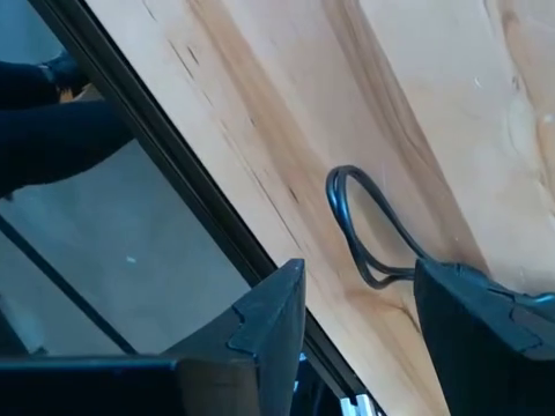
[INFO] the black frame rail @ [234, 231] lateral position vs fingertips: 6 cm to the left
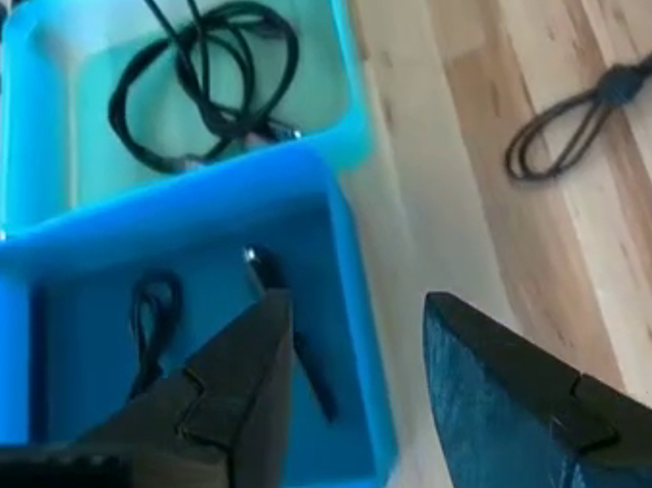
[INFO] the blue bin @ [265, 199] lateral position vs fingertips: 4 cm to the left
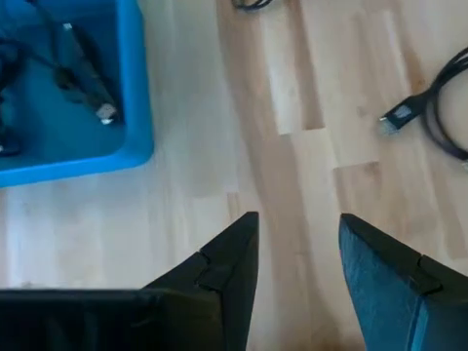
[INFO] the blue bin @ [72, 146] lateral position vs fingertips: 21 cm to the left
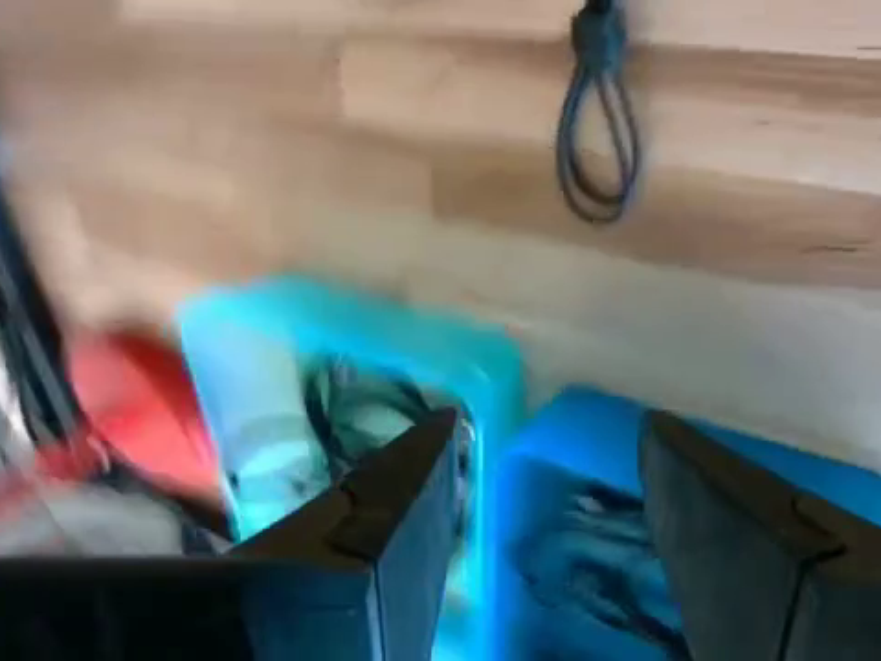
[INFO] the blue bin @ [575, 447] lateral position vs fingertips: 2 cm to the right
